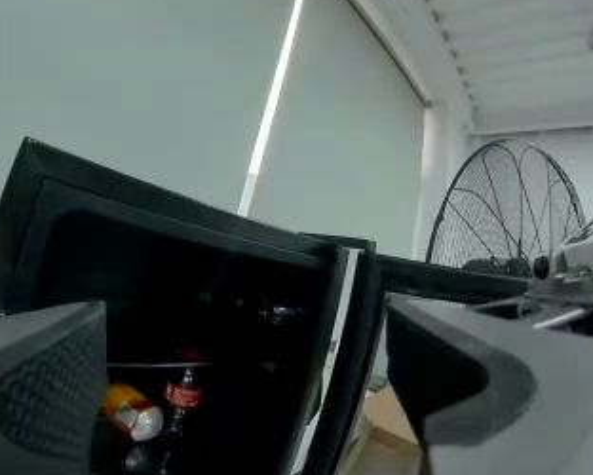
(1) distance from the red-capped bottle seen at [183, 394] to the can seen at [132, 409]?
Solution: Around 0.084 m.
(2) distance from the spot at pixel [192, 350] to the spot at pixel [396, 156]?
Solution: Around 1.881 m.
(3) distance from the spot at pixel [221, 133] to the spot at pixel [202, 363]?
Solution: Around 0.731 m.
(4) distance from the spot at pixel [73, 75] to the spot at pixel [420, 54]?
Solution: Around 2.321 m.
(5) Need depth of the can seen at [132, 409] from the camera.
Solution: Its depth is about 0.391 m.
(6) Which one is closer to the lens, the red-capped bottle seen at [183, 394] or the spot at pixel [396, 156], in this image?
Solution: The red-capped bottle seen at [183, 394] is nearer the lens.
